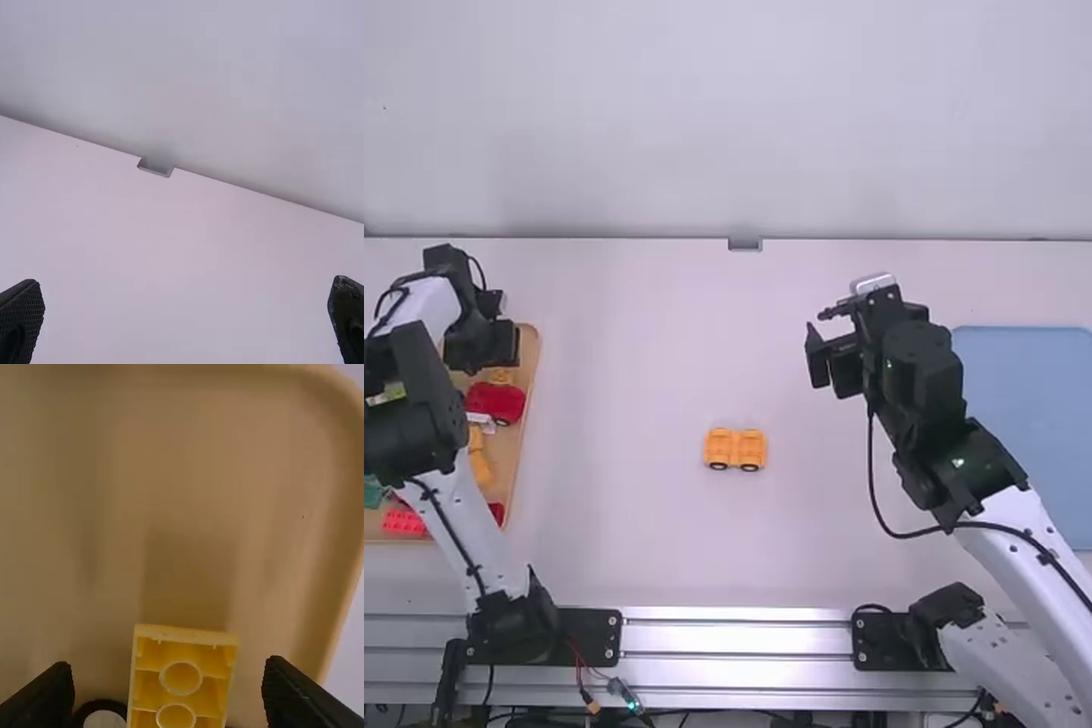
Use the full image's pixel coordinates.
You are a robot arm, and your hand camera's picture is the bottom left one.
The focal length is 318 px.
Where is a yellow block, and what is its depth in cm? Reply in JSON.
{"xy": [178, 697], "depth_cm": 10.1}
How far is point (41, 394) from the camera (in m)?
0.096
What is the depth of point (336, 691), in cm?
12.7
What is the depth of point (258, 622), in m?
0.116
